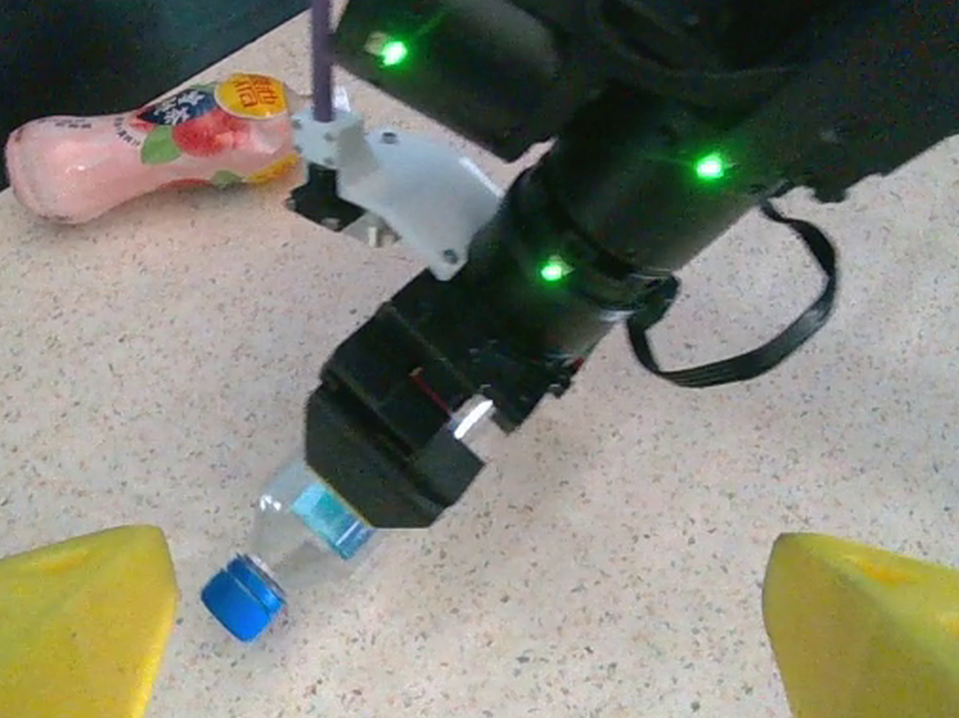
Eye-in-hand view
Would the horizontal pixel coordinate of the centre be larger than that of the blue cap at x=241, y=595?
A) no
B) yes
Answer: B
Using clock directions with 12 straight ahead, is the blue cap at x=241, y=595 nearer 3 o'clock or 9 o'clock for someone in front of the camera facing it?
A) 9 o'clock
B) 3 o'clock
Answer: B
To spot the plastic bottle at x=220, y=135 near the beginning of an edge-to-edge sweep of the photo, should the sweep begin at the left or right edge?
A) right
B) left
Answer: B
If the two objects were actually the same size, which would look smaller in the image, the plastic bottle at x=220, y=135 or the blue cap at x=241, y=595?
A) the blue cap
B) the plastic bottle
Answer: B
